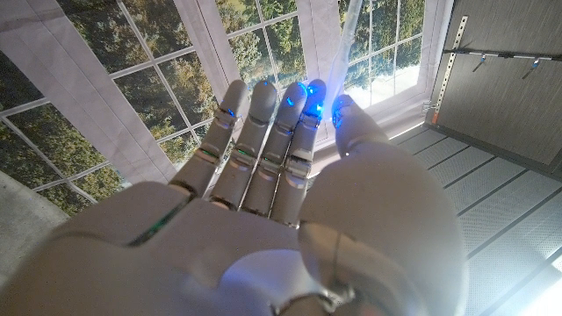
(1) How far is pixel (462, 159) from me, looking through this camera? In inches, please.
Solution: Approx. 66.6 inches
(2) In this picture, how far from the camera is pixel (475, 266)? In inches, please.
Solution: Approx. 44.1 inches
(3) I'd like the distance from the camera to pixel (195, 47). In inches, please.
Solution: Approx. 22.1 inches
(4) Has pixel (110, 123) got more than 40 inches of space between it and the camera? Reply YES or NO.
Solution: NO
